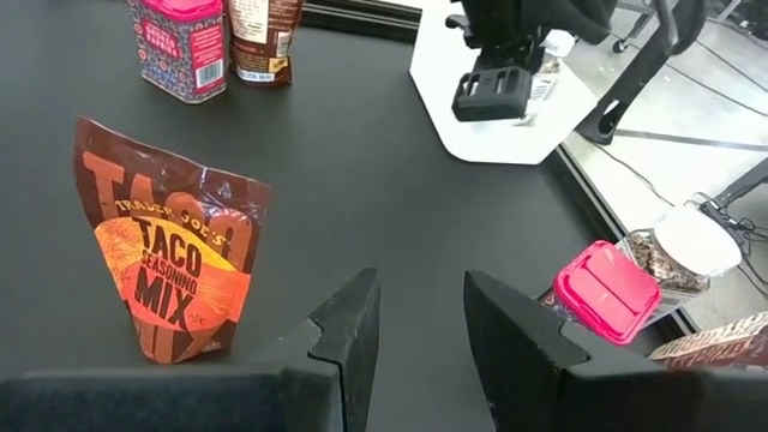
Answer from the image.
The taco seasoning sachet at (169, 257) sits 12.6 cm from the gripper's fingertips.
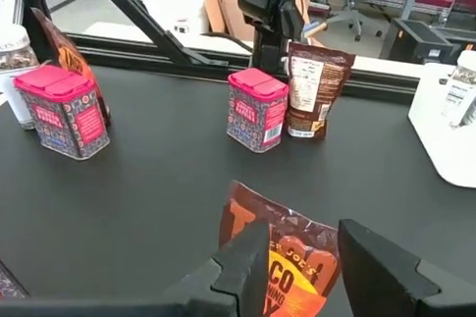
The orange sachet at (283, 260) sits 8.6 cm from the gripper's fingertips.
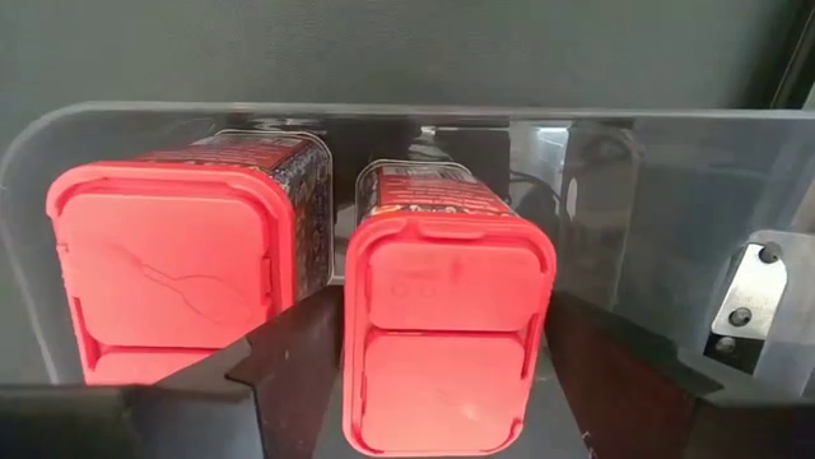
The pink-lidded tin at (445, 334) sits 1.7 cm from the gripper's fingertips.
